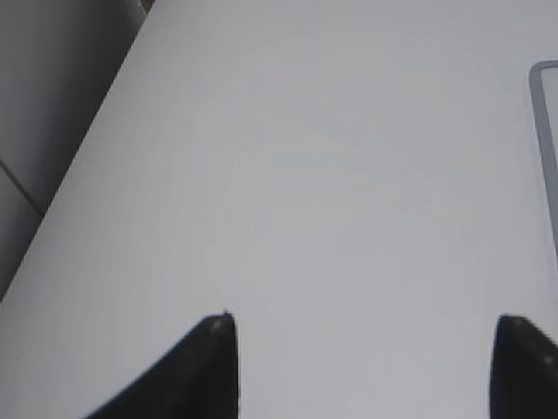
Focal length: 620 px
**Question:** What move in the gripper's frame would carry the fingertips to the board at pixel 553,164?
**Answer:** 13.3 cm to the right; 5.7 cm down; 30.8 cm forward

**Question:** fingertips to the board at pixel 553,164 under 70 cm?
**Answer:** Yes

